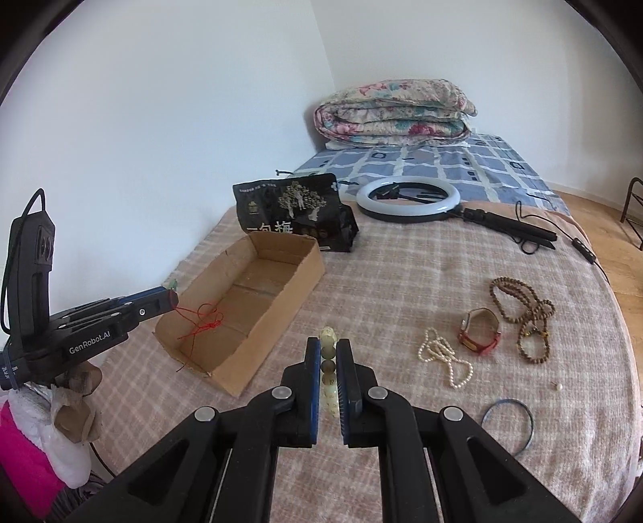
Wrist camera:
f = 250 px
Prompt: Depth to the spot at pixel 236,379, please. Round it. Write numbers in words.
Response: Twenty-six centimetres.

Prompt: Depth to the spot at pixel 496,266, please. Round it. Write numbers in words.
Response: Thirty-three centimetres.

Prompt: Depth to the spot at pixel 485,234, please. Round it. Write numbers in words.
Response: Thirty-nine centimetres.

Prompt: Depth to the spot at pixel 140,417, please. Round it. Write numbers in words.
Response: Twenty-six centimetres.

Prompt: Depth to the spot at pixel 377,344, please. Round it. Write numbers in words.
Response: Twenty-nine centimetres.

Prompt: Depth to the spot at pixel 247,398, please. Round it. Write numbers in words.
Response: Twenty-seven centimetres.

